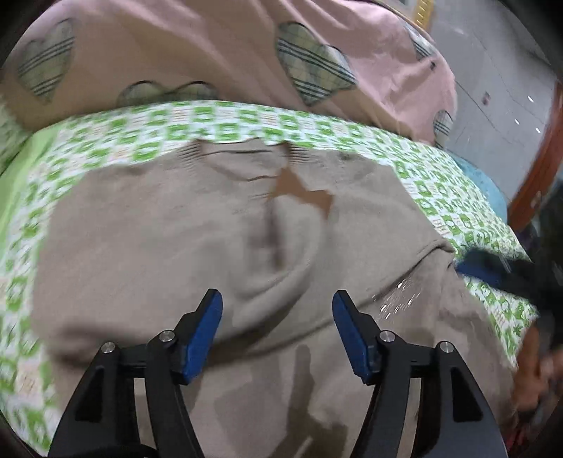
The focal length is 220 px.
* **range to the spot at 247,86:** 14.0 in.
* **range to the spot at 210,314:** 3.8 in.
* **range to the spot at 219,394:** 4.8 in.
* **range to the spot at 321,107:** 17.1 in.
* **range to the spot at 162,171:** 9.1 in.
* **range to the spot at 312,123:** 16.5 in.
